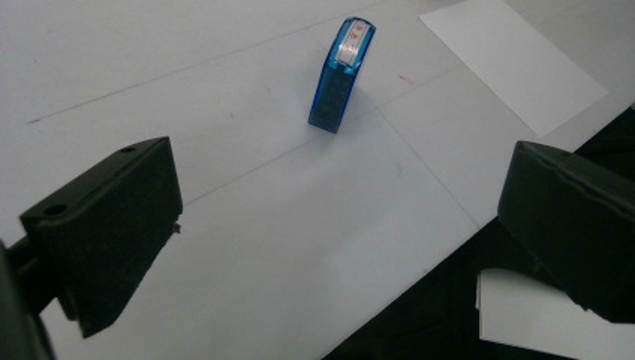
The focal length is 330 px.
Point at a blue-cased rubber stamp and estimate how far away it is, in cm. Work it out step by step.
Pixel: (346, 53)
Endpoints: (324, 67), (355, 79)
Span in pixels = √((355 − 324)² + (79 − 67)²) = 33 px
Actual span ≈ 1.8 cm
Distance from the camera = focal length × actual span ÷ span in pixels = 330 × 1.8 ÷ 33 = 18.0 cm
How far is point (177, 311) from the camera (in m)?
0.156
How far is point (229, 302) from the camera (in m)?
0.161
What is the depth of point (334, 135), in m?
0.218
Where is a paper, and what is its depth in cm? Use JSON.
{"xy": [530, 74], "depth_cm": 28.2}
